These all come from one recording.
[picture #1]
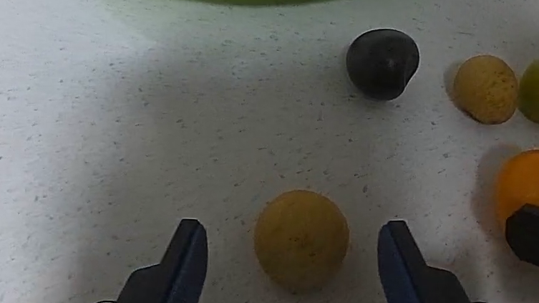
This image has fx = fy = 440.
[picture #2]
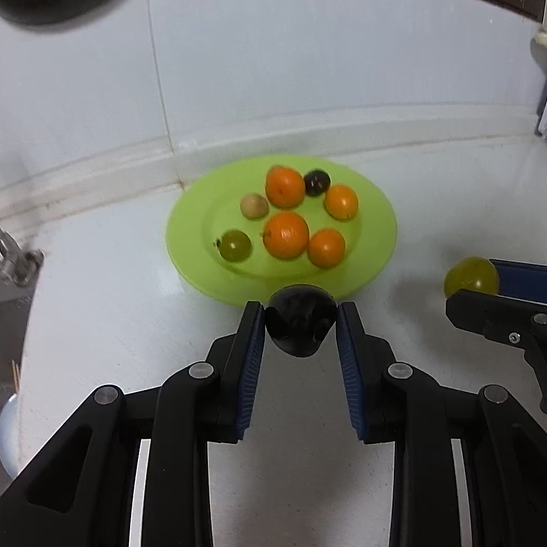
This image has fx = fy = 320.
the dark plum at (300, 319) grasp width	0.025 m
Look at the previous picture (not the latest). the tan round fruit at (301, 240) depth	0.114 m
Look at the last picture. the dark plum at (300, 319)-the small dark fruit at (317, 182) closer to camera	the dark plum
